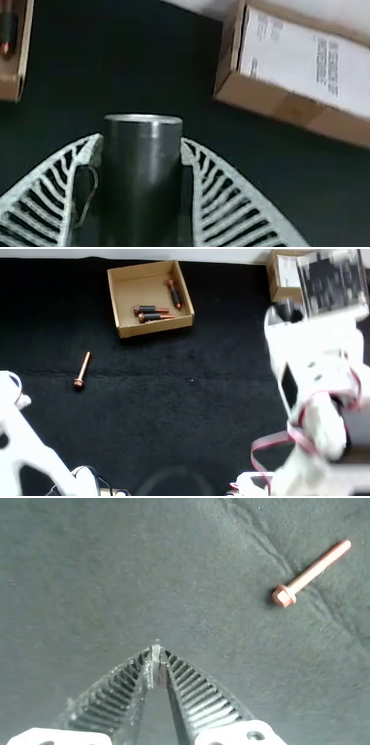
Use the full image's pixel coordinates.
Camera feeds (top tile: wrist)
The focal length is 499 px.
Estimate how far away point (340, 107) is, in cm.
49.5
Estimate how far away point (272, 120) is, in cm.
52.6
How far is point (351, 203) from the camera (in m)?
0.491
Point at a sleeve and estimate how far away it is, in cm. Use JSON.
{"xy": [143, 198], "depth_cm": 11.9}
